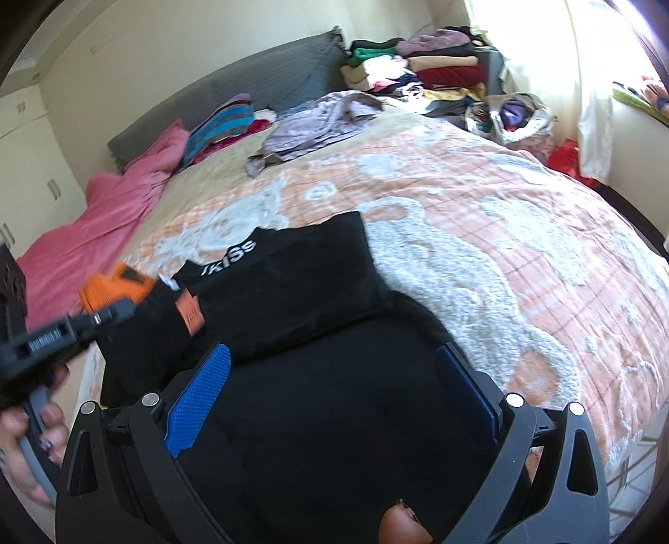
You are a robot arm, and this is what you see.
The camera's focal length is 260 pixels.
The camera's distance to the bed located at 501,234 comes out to 0.248 meters.
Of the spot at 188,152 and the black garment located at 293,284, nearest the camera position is the black garment located at 293,284.
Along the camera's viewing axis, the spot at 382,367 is 0.184 meters out.
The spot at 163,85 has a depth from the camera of 1.386 meters.
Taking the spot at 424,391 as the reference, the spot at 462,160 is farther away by 0.243 meters.
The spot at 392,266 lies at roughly 0.271 meters from the camera.
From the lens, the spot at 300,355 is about 0.214 meters away.
